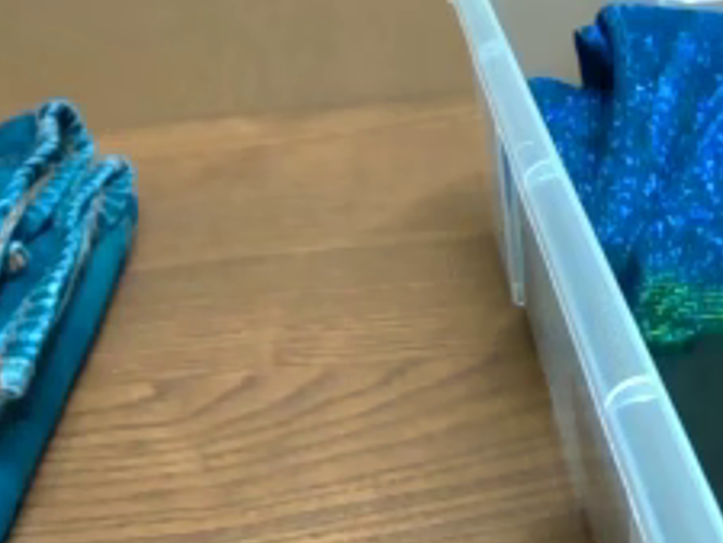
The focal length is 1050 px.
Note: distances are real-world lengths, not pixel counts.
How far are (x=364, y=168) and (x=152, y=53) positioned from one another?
0.513 feet

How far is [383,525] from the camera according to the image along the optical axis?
33.1 cm

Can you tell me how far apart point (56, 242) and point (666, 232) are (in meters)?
0.231

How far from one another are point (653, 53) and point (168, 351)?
22.3 centimetres

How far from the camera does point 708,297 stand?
0.347 meters

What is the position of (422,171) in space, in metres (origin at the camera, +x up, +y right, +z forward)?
(0.052, 0.031, 0.539)

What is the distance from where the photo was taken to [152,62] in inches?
24.12

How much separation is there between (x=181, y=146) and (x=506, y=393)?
293 mm

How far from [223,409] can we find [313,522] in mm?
71

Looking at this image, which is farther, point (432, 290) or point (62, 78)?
point (62, 78)

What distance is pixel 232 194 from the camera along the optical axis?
540 millimetres

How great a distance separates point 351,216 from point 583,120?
149 mm

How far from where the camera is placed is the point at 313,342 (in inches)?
16.51

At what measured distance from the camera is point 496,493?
339 mm

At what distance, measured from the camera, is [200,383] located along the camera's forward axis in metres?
0.404

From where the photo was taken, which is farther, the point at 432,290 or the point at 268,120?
the point at 268,120

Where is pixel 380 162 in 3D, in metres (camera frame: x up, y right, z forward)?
(0.058, 0.010, 0.552)

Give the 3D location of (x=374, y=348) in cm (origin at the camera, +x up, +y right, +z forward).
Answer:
(-3.0, 0.5, 41.1)

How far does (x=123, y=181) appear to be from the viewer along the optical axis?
1.615 feet

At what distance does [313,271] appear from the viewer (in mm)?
466
